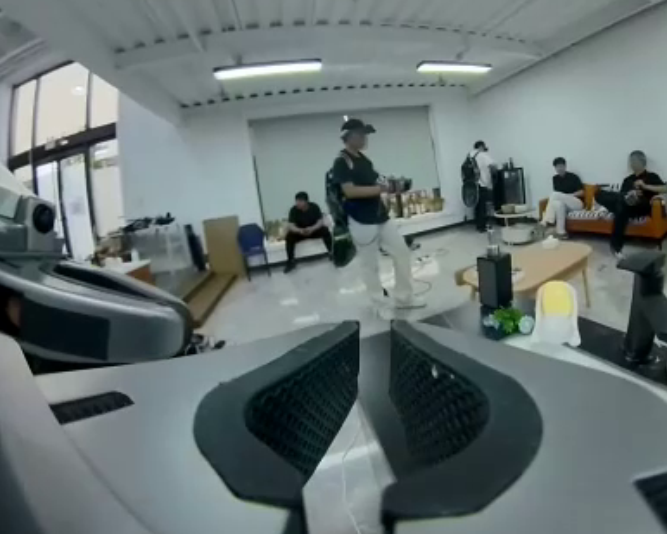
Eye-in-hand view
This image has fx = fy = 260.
Let me check the distance from the surface at x=562, y=156 to the surface at x=470, y=89. Round it.
7 feet

Need depth of the surface at x=515, y=203 from the camera. Round it.
11 feet

Estimate the real-world distance between the surface at x=470, y=42 and the surface at x=431, y=254. Round it.
9 feet

Give me the range from the camera to the surface at x=470, y=89. Round it.
12 feet

Is the surface at x=398, y=144 less than 20 feet from the camera?
Yes

Could you estimate how much farther the surface at x=317, y=180 is from the camera than the surface at x=431, y=254? Round it.
2 feet

The surface at x=470, y=42 or the surface at x=562, y=156, farther from camera?
The surface at x=562, y=156

